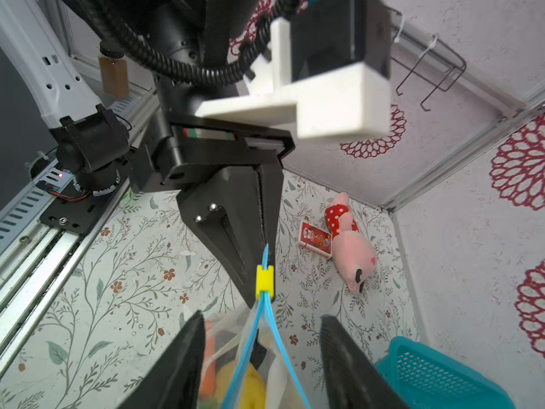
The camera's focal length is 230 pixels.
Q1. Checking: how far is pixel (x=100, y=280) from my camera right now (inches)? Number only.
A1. 13.7

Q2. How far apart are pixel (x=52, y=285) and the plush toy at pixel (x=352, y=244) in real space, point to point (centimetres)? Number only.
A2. 51.9

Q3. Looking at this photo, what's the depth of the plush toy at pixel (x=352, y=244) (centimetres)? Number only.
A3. 49.6

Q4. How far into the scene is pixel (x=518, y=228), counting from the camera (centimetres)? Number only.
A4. 48.8

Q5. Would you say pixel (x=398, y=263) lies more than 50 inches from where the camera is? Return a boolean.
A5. False

